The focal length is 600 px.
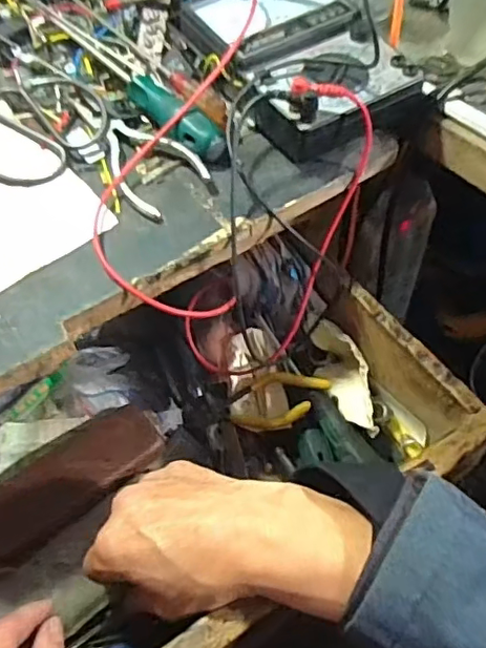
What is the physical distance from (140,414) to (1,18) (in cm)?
36.3

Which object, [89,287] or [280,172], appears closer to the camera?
[89,287]

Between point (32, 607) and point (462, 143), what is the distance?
41.0 cm

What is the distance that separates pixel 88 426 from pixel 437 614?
0.982 ft

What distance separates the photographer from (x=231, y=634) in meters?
0.34

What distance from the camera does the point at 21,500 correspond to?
453 millimetres

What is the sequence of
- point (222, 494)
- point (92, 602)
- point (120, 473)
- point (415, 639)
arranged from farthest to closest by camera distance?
point (120, 473)
point (92, 602)
point (222, 494)
point (415, 639)

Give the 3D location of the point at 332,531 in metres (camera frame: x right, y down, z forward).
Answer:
(0.048, 0.112, 0.331)

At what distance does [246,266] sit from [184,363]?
10.4cm

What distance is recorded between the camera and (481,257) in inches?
29.19

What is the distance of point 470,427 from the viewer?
40.1cm

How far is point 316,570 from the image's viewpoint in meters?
0.32

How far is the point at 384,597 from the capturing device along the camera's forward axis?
0.31 meters

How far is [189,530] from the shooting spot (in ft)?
1.11

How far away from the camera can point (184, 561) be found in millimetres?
334

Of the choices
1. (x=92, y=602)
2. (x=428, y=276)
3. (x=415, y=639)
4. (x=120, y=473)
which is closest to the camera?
(x=415, y=639)

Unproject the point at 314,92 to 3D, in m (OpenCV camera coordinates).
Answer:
(0.046, -0.148, 0.385)

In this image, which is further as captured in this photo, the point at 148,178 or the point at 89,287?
the point at 148,178

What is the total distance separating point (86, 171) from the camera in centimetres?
43.0

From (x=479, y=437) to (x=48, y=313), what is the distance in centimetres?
28.3

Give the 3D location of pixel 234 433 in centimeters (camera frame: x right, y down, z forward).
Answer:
(-0.7, 9.1, 50.8)

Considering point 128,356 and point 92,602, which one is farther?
point 128,356

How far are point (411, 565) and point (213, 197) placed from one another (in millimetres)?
257
